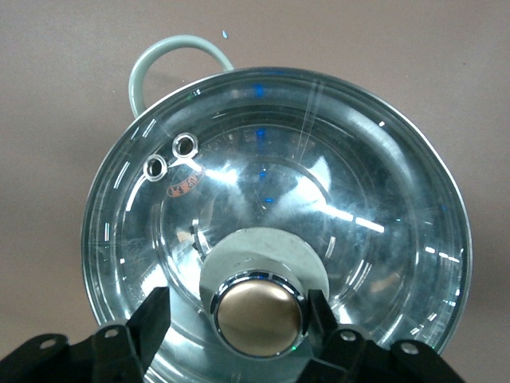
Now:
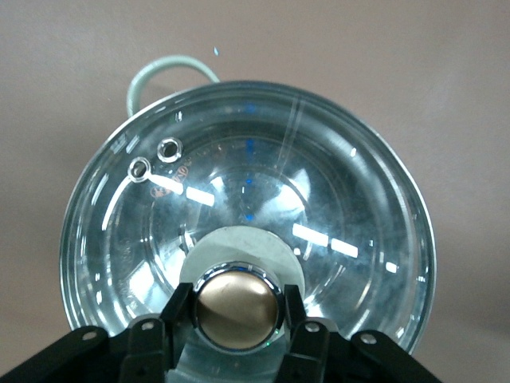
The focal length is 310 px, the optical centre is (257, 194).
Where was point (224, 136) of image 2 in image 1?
[236, 125]
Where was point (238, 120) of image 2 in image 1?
[250, 104]
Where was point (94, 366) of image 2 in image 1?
on the gripper
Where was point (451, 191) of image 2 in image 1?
[488, 178]
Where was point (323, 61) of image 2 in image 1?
[341, 38]
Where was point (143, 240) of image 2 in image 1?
[150, 241]
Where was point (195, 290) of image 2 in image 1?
moved
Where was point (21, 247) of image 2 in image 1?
[33, 249]
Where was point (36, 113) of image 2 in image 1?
[40, 110]
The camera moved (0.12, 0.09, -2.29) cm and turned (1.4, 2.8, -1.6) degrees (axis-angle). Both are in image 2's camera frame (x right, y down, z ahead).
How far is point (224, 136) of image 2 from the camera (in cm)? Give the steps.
Match in image 1: (236, 125)
Lens distortion: small
Without the rotation = (236, 125) rotated by (-1.4, -2.8, 1.6) degrees = (223, 132)
Shift in y = 132 - 136 = -4 px, too small to triangulate
Estimated depth: about 21.6 cm
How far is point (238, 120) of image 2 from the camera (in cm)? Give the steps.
Match in image 1: (250, 104)
Lens distortion: small
Without the rotation = (250, 104) rotated by (-1.4, -2.8, 1.6) degrees = (237, 112)
Shift in y = 112 - 120 = -8 px, too small to triangulate
Estimated depth: about 20.9 cm
